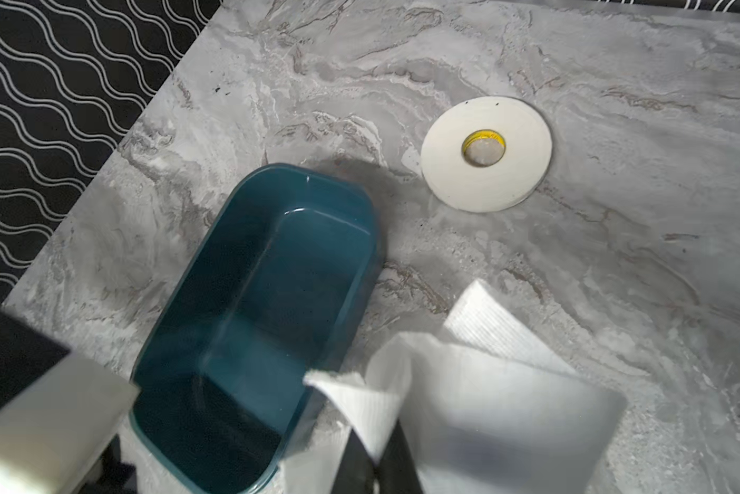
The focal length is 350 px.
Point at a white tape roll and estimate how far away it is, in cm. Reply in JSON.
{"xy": [500, 122], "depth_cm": 35.1}
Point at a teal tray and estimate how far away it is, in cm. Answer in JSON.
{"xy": [265, 309], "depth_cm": 36.0}
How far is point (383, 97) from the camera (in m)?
0.42
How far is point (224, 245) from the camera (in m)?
0.35
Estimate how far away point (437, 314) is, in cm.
31.1
